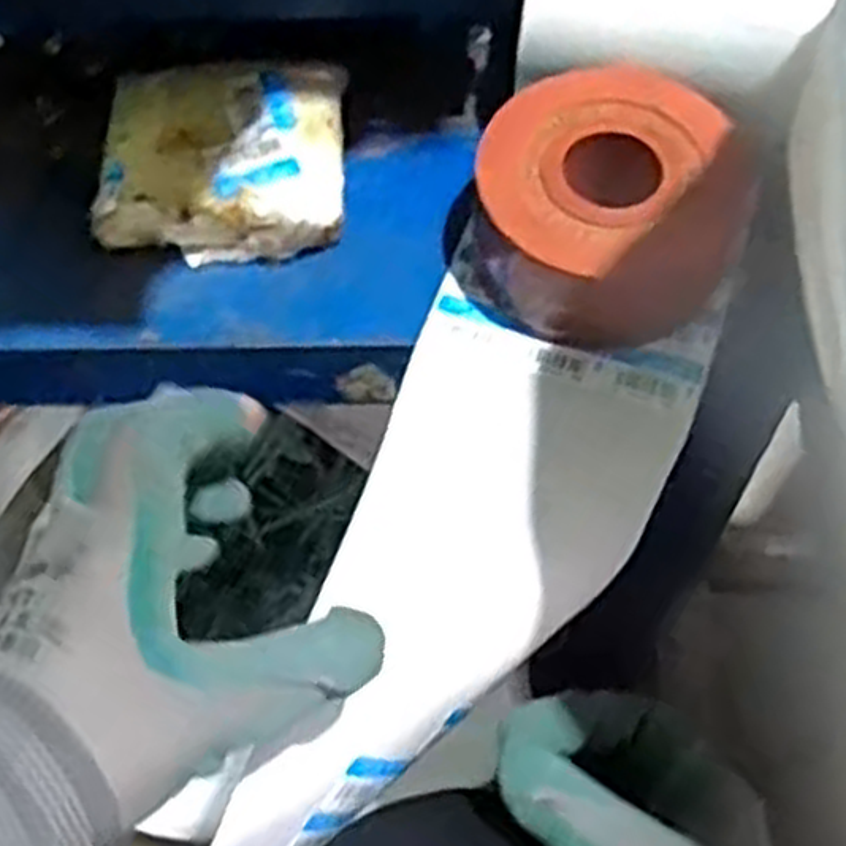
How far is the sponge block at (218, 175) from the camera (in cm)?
47.9
